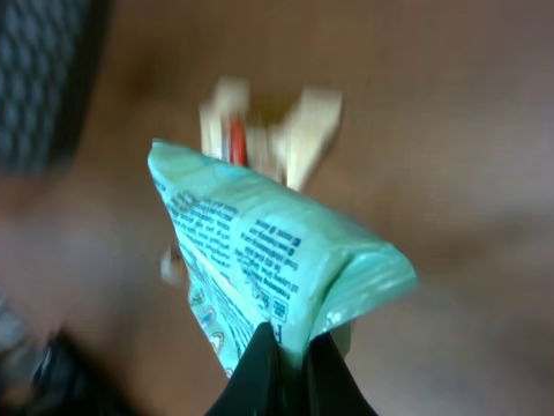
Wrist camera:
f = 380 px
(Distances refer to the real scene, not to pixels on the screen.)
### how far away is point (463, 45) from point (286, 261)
11.8 inches.

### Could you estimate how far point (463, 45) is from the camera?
11.9 inches.

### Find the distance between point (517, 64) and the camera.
11.0 inches.

